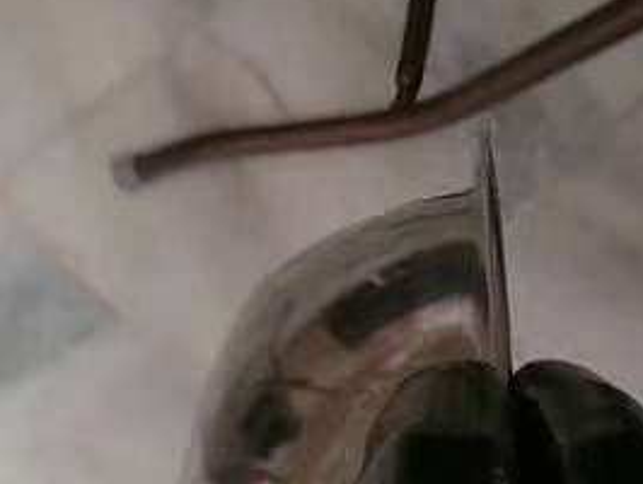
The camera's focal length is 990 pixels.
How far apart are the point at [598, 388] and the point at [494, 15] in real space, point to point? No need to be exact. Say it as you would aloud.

seventy-eight centimetres

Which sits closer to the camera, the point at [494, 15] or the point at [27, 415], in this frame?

the point at [27, 415]

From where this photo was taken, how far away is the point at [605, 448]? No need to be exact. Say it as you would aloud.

seven centimetres

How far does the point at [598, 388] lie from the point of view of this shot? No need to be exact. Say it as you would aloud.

eight centimetres

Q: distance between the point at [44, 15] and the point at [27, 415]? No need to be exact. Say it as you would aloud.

thirty-three centimetres

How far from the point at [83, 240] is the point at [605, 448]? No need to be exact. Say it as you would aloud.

seventy-one centimetres

